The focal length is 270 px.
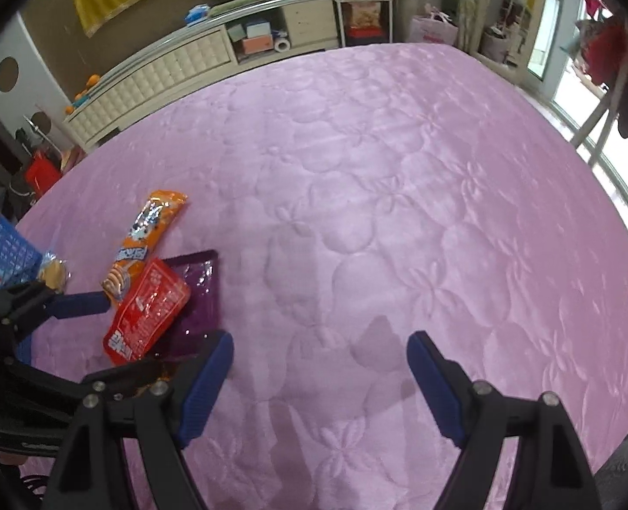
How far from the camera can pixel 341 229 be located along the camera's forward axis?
0.563 ft

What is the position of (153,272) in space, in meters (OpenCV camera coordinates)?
(-0.110, 0.011, 0.159)

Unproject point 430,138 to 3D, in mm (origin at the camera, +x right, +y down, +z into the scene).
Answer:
(100, -102, 200)

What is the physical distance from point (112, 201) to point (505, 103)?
1.564 feet

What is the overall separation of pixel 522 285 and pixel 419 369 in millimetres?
101

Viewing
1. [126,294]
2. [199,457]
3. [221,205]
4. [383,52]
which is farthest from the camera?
[383,52]

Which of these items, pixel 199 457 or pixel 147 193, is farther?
pixel 147 193

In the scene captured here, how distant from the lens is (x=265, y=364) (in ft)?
0.459

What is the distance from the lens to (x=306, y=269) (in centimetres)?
16.3

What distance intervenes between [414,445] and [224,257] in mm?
166

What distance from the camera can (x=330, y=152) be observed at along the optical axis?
0.206 metres

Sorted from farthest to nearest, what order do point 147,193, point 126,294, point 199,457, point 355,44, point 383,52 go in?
point 355,44, point 383,52, point 147,193, point 126,294, point 199,457

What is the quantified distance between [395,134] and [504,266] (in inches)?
5.51

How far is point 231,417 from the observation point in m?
0.128

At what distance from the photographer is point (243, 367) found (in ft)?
0.463

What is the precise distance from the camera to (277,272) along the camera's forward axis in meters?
0.165

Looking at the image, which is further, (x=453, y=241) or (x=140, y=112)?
(x=140, y=112)

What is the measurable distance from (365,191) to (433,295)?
0.086m

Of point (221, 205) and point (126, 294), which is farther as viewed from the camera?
point (221, 205)

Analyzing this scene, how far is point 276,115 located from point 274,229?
142mm

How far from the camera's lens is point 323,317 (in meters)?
0.148

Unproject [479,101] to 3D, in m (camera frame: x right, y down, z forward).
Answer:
(0.186, -0.177, 0.222)

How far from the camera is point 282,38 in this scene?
106.6 centimetres
